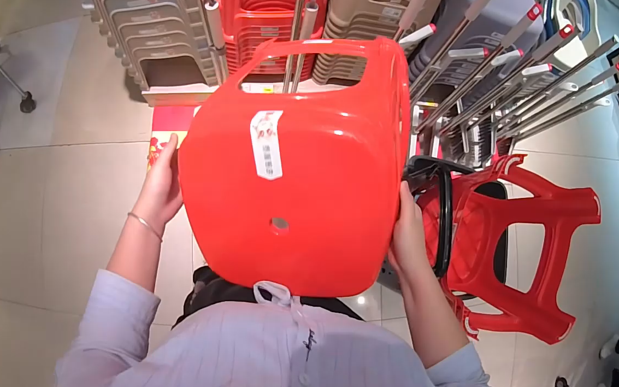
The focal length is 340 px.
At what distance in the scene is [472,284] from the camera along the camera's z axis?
961 mm

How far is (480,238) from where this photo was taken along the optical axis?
100.6 cm

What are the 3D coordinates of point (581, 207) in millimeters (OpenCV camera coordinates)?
(663, 39, 627)

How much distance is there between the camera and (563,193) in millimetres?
659

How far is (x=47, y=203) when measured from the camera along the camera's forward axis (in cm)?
123.9

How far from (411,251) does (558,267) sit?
59.6 cm

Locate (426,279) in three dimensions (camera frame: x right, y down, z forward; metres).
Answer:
(0.150, 0.111, 0.406)

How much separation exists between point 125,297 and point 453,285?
0.964 meters

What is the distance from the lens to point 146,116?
1.380 metres

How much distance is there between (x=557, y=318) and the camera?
0.618 metres

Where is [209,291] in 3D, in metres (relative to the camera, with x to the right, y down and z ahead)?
(-0.170, 0.167, 0.543)

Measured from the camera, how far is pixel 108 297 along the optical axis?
337 millimetres

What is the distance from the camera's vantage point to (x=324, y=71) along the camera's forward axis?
50.39 inches

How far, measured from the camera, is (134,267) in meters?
0.379
